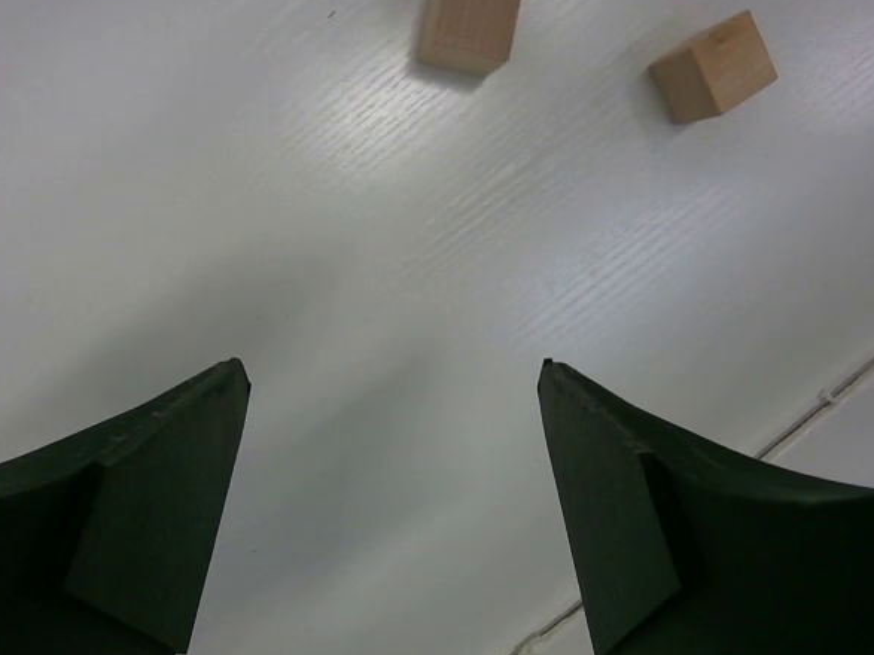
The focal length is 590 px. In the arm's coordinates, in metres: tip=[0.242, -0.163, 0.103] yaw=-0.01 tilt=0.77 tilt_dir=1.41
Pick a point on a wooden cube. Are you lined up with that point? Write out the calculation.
Wooden cube: at (724, 64)
Going straight down, the gripper lands at: (365, 321)
Gap right in the picture ≈ 0.140 m
Gap up in the picture ≈ 0.101 m
Picture right, in the arm's axes = (cos(yaw), sin(yaw)) = (cos(-0.01), sin(-0.01)) = (1.000, -0.010)
Picture up, in the arm's axes = (-sin(yaw), cos(yaw)) = (0.010, 1.000)
Move = gap right × picture right + gap up × picture up = 0.140 × (1.000, -0.010) + 0.101 × (0.010, 1.000) = (0.141, 0.100) m
New position = tip + move = (0.242, -0.163) + (0.141, 0.100) = (0.383, -0.063) m
Length of the move = √(0.141² + 0.100²) = 0.173 m
Lined up (within 0.02 m)? 0.173 ≥ 0.02, so no
